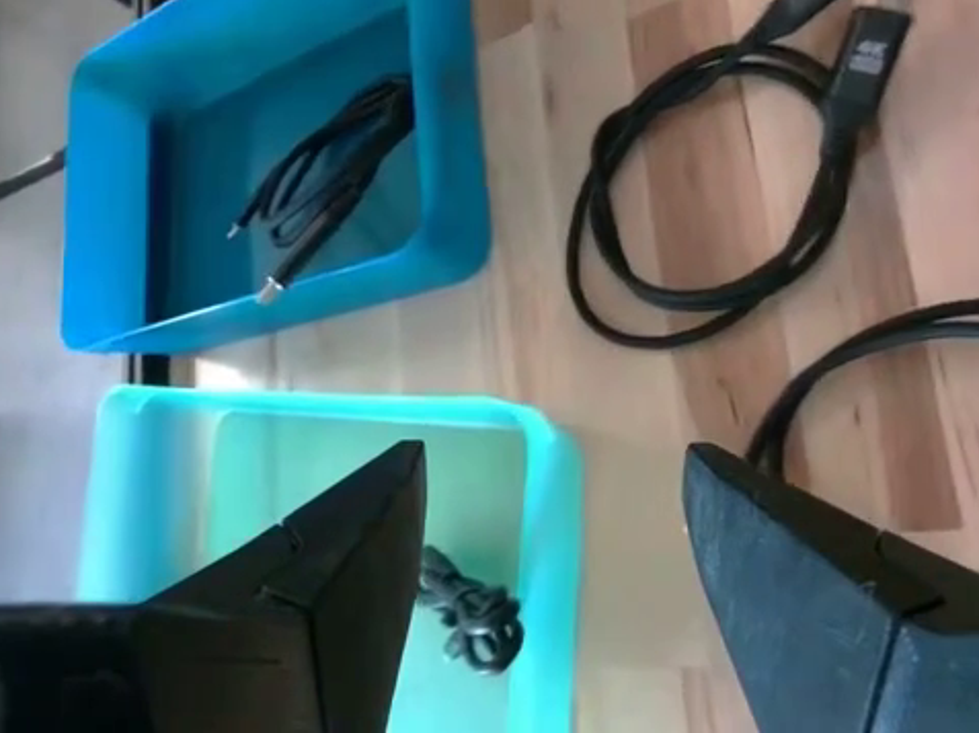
On which side, left or right, of the fingers is the blue bin at <206, 89>?
Aligning the TCP with the blue bin at <206, 89> requires a shift to the left.
In which direction and by how much should the end effector translate sideways to align with the light teal bin at <214, 458>?
To be in line with the light teal bin at <214, 458>, the fingertips should slide 180 mm left.
How far should the fingers shift up or down, in the wrist frame, to be in line with the blue bin at <206, 89>?
In tool coordinates, the vertical delta from the gripper's pointing axis to the blue bin at <206, 89> is 80 mm up.
What advance is still needed to bring the fingertips level with the blue bin at <206, 89>?
The remaining forward travel before the fingers are even with the blue bin at <206, 89> is 363 mm.
